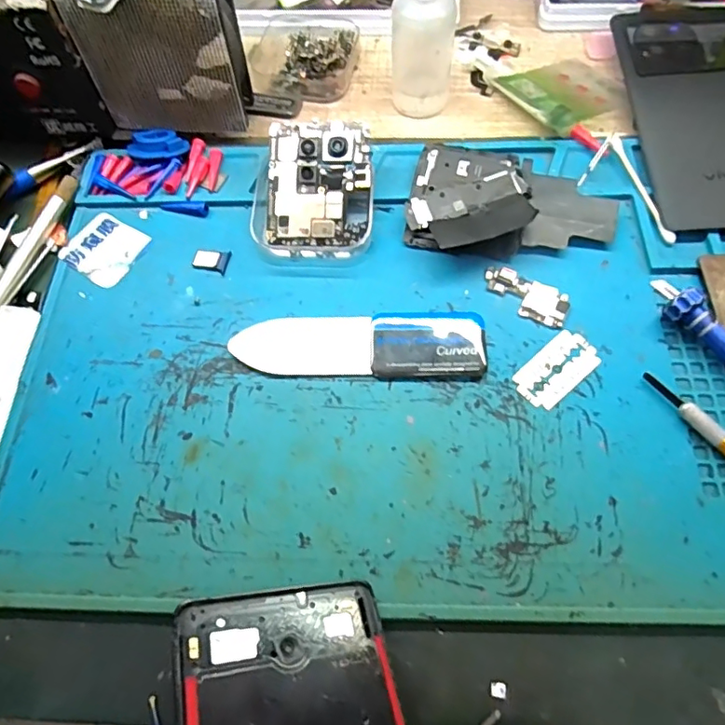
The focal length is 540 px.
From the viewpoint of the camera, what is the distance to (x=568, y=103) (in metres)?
0.312

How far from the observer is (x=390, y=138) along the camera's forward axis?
1.070 ft

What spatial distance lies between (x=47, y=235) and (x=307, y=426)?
0.184 metres

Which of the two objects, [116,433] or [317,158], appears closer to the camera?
[116,433]

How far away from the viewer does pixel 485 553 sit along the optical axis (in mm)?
222

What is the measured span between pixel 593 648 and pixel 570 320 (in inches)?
5.58

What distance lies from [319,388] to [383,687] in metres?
0.125

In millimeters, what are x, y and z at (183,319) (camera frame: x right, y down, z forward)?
(-91, -22, 275)

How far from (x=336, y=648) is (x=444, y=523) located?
6.5cm

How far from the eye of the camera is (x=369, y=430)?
0.247m

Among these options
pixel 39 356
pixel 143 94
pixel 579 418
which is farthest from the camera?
pixel 143 94

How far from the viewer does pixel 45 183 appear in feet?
1.041

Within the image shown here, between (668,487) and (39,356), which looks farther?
(39,356)

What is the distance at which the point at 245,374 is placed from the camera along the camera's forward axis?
0.262 meters

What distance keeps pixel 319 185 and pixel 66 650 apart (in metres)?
0.239

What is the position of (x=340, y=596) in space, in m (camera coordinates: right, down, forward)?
(-0.008, 0.089, 0.207)

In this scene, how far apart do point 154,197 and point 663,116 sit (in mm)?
290

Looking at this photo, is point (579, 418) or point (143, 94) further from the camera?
point (143, 94)

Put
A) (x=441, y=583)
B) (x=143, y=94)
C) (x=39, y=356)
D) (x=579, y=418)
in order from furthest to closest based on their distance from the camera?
(x=143, y=94) → (x=39, y=356) → (x=579, y=418) → (x=441, y=583)

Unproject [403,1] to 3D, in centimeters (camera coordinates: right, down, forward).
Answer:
(2.1, -19.0, 28.7)

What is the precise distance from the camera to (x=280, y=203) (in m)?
0.288

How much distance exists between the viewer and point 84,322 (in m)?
0.278

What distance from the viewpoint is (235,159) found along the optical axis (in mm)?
317
